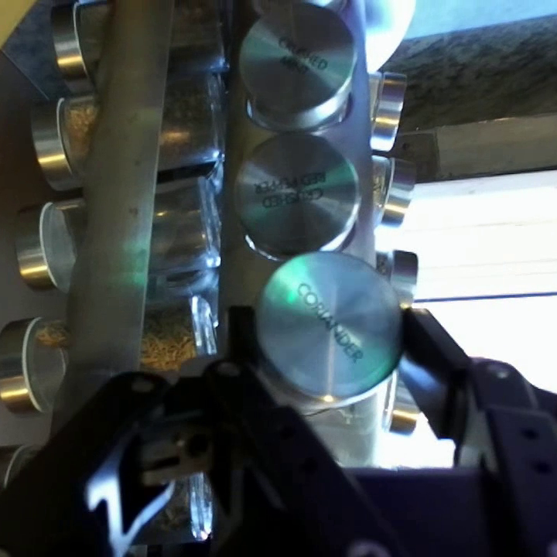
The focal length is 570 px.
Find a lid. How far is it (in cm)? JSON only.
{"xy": [298, 193], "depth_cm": 17.2}
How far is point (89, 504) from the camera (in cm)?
8.9
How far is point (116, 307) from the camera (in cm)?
17.0
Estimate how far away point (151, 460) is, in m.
0.12
